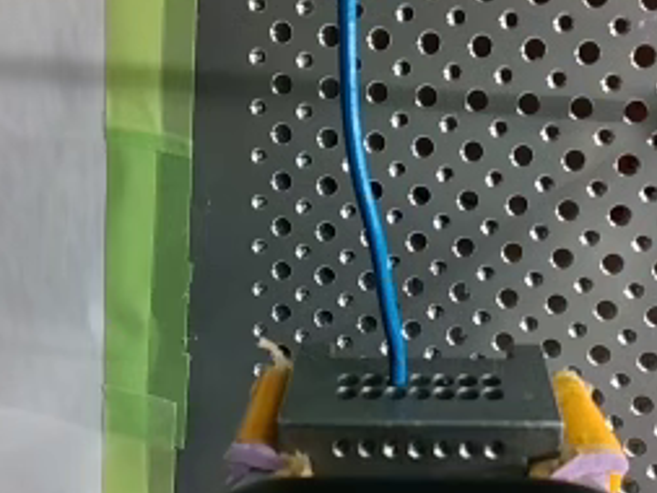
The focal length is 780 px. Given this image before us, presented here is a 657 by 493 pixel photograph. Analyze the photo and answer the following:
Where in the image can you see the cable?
[362, 180]

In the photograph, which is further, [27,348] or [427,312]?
[27,348]

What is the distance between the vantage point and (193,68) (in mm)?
336

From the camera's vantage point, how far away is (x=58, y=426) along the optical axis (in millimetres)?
413

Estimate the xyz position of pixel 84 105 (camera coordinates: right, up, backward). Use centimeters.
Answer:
(-10.5, 6.1, -35.8)

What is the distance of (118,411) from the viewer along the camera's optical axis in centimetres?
39.7

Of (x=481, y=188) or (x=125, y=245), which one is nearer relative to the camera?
(x=481, y=188)

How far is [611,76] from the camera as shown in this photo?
0.954 ft

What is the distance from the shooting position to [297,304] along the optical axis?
351 mm

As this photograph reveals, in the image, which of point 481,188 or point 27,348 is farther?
point 27,348

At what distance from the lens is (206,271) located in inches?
14.18

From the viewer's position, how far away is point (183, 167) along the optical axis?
350 millimetres

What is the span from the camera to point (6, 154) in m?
0.38

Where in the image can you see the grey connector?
(411, 424)

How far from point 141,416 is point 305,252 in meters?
0.12

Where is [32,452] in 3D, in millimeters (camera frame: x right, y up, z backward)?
(-153, -108, -424)

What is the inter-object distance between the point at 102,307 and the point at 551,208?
215 mm

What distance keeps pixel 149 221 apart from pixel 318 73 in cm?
10.5

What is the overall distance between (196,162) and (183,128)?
0.01 metres
